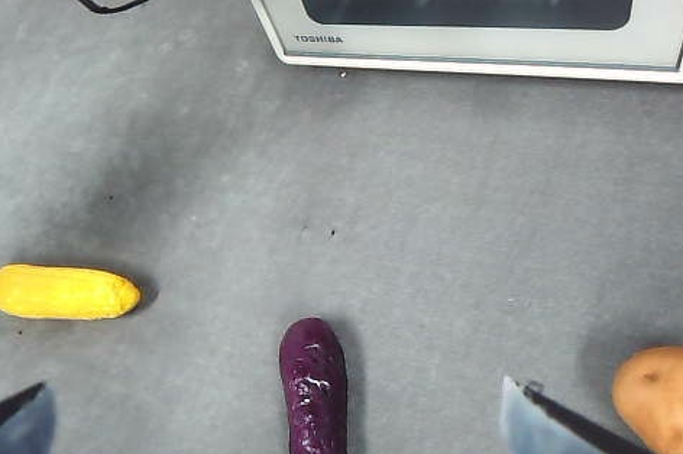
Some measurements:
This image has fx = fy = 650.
How far forward must the end effector still travel before its fingertips draw even with the brown potato at [682, 414], in metres? Tell me briefly. -> 0.169 m along the approach axis.
What distance is the eggplant at [316, 412] from the camera at, in metres? Answer in a sentence. -> I'd say 0.411 m.
which way to nudge the arm for the eggplant at [316, 412], left or right
Answer in a sentence. -> For the eggplant at [316, 412], it's right.
vertical offset, wrist-cam image, gripper line to the brown potato at [682, 414]
In metres, please. Tell me briefly. -> 0.115 m down.
Is the brown potato at [682, 414] left or right of the gripper, and by how much, in metres? Tell me briefly. -> 0.201 m right, approximately.
